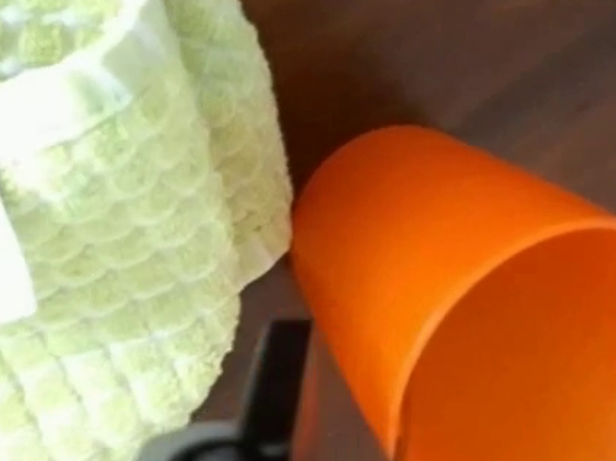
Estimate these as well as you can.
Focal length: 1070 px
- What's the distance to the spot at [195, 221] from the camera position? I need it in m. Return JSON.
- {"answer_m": 0.198}
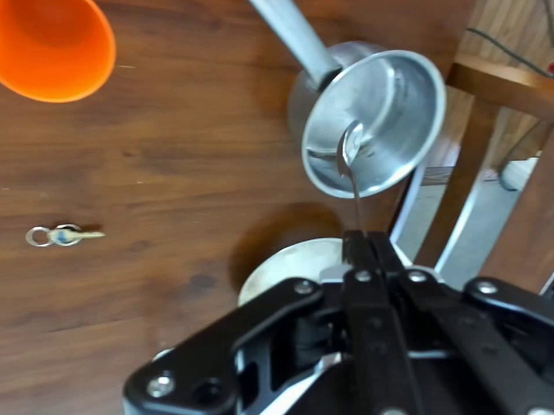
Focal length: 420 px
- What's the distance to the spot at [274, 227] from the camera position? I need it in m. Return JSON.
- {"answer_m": 0.547}
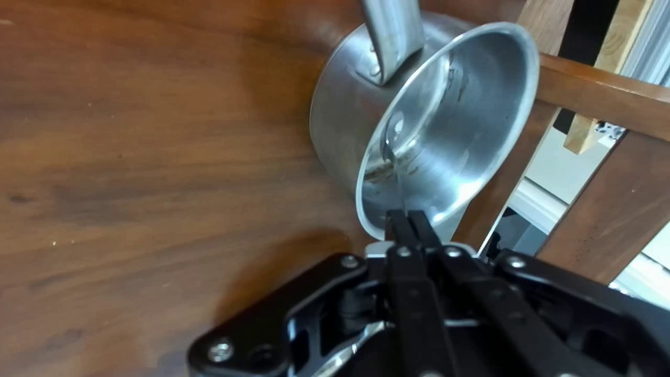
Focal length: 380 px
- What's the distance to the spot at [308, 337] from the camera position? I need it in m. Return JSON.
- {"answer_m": 0.101}
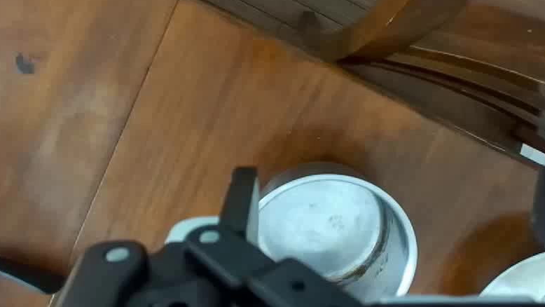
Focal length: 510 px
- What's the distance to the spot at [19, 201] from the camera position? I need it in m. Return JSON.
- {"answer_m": 0.497}
